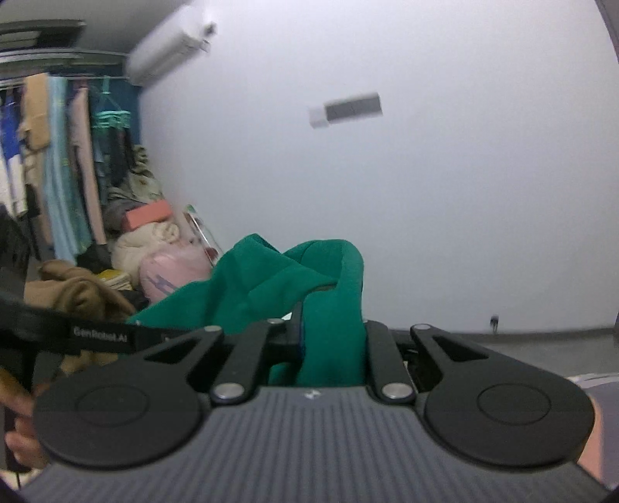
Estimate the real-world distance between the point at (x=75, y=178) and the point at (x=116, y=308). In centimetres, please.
Approximately 128.6 cm.
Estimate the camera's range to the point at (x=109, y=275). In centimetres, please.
Approximately 134.4 cm.
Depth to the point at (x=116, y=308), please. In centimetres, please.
Approximately 51.4 cm.
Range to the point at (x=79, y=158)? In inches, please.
Approximately 46.8 in.
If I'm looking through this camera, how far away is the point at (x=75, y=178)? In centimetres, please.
Approximately 120.6 cm.
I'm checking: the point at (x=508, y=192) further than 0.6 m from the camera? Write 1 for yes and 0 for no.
1
